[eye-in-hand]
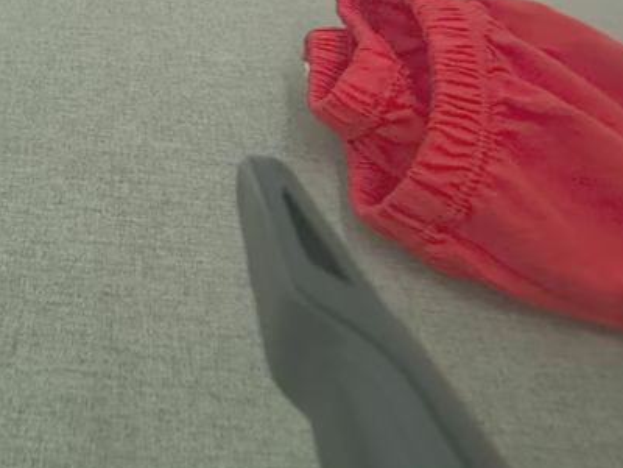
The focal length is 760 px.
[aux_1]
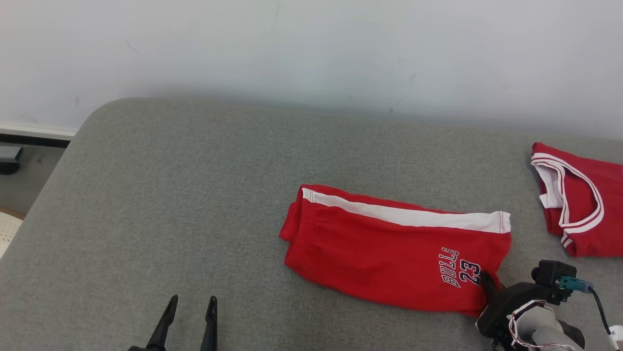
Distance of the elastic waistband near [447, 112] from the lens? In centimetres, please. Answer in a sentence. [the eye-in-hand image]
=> Its depth is about 24.3 cm.
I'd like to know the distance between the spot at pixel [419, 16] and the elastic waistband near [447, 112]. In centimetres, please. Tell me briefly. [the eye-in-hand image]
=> Roughly 4.5 cm in a straight line.
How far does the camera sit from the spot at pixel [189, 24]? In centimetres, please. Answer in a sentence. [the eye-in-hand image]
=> The camera is 33.9 cm from the spot at pixel [189, 24].
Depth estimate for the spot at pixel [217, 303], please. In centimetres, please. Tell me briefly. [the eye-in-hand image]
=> Close to 22.6 cm.
